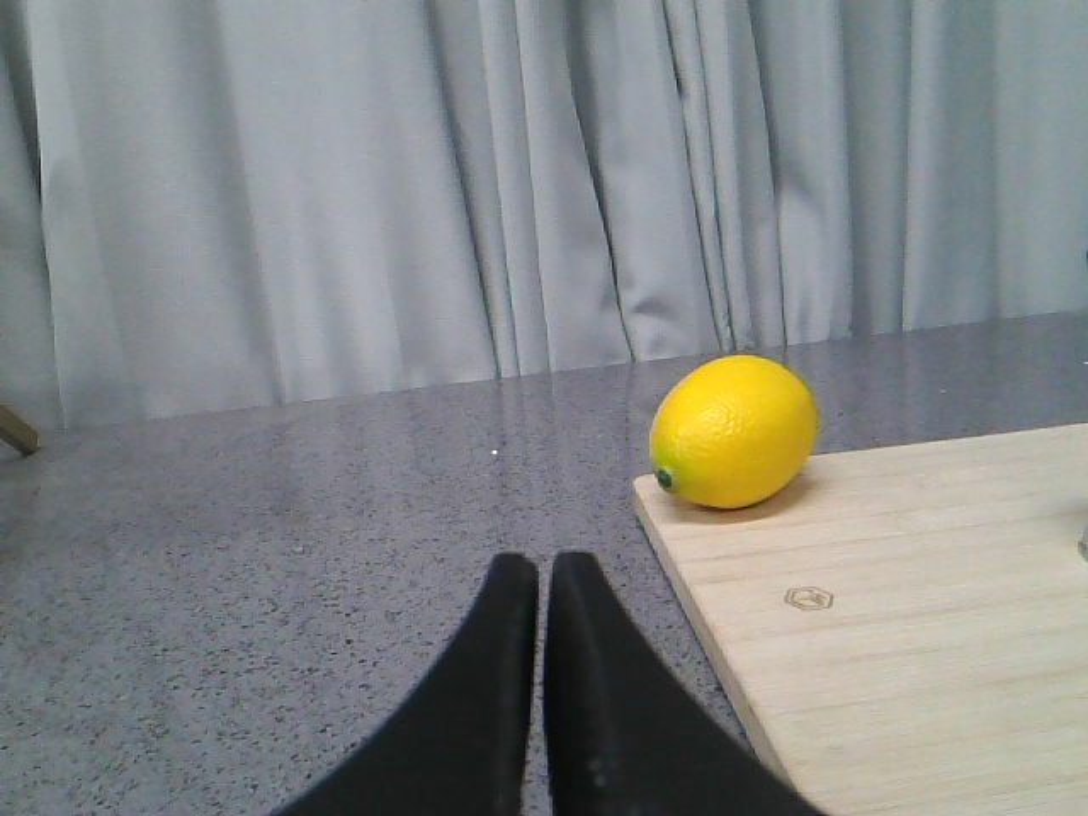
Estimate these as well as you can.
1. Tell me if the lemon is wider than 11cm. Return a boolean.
False
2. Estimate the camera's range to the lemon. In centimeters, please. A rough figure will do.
36cm
